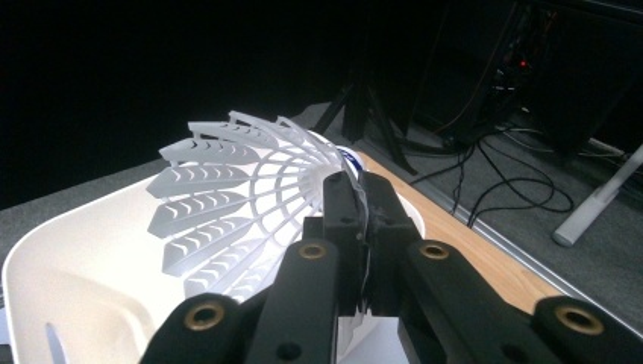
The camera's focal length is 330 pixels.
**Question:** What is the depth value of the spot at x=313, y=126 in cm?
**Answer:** 155.2 cm from the camera.

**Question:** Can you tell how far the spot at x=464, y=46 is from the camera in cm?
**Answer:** Looks like 120.6 cm.

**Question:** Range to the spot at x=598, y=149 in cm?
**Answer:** It's roughly 160.5 cm from the lens.

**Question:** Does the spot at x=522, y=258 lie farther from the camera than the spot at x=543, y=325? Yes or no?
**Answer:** Yes

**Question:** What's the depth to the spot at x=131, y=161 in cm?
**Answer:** Maybe 119.3 cm.

